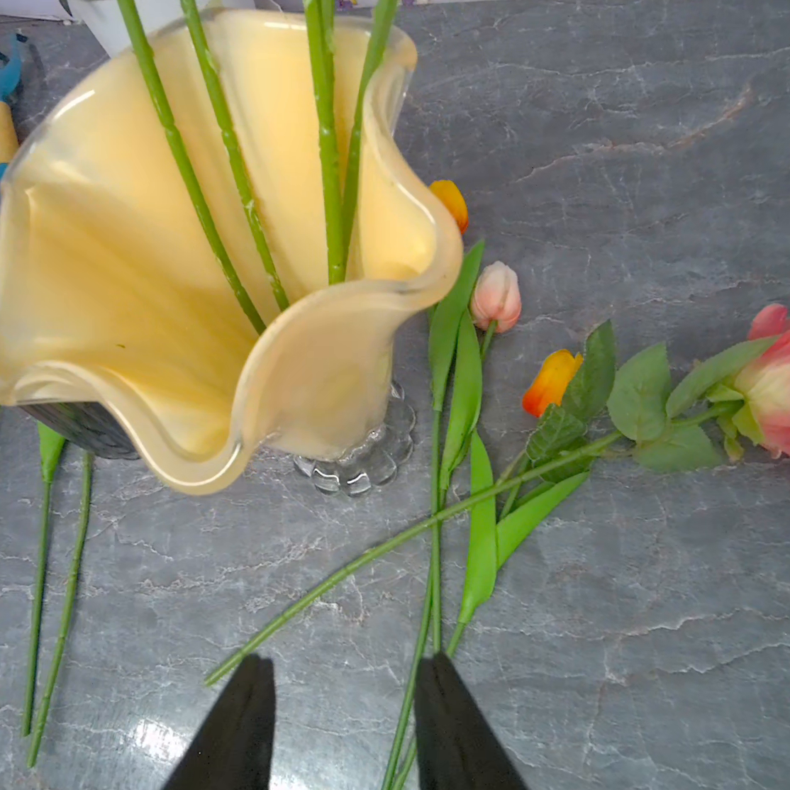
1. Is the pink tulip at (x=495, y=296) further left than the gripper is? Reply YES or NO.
NO
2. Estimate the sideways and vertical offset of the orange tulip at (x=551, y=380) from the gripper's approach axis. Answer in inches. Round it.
5 to the right, 1 down
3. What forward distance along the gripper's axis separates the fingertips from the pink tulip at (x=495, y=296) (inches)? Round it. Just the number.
10
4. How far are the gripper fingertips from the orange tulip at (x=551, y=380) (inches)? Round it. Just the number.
10
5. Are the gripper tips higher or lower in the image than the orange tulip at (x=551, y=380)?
lower
